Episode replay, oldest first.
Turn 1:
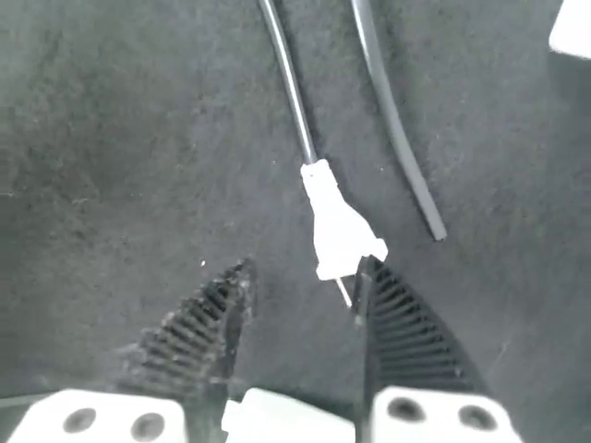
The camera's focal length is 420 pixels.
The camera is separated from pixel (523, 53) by 13.1 cm.
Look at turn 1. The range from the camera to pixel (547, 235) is 15.3 cm.
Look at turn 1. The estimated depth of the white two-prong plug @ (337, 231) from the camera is 15.2 cm.
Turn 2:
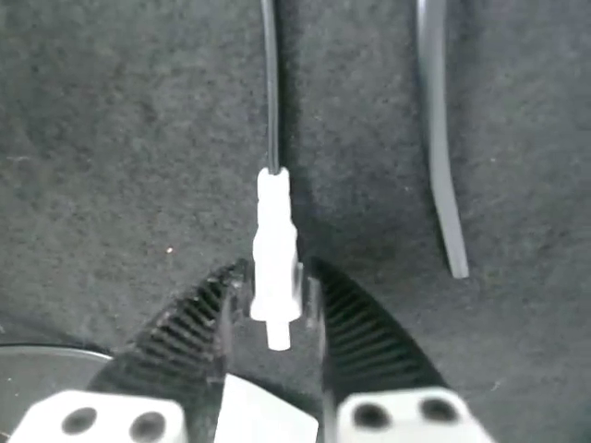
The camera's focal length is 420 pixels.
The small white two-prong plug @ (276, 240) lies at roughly 11.2 cm from the camera.
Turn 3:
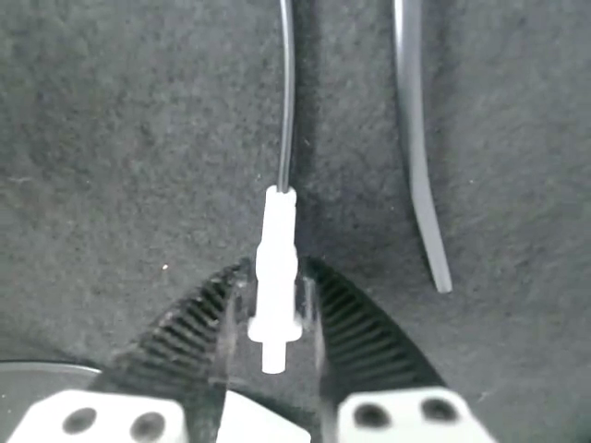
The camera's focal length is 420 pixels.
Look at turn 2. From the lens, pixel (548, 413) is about 16.2 cm away.
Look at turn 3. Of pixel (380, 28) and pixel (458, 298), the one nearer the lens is pixel (380, 28).
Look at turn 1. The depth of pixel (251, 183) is 14.6 cm.
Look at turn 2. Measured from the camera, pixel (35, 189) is 12.3 cm away.
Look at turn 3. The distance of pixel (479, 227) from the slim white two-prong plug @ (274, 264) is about 5.9 cm.
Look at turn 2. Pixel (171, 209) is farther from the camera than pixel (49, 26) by 2.7 cm.
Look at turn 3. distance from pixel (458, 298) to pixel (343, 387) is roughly 6.6 cm
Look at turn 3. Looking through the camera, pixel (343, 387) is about 8.4 cm away.
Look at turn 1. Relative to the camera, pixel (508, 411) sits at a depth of 18.3 cm.
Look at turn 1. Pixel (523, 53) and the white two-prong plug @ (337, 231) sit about 8.2 cm from each other.
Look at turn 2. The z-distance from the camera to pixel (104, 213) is 12.6 cm.
